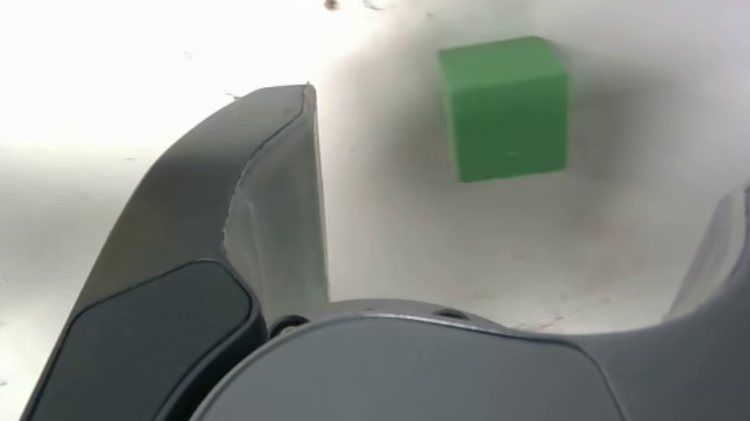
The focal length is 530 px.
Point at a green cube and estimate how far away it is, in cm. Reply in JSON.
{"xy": [506, 87], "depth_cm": 18.4}
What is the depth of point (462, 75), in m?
0.195
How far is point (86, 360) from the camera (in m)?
0.064
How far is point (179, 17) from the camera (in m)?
0.224
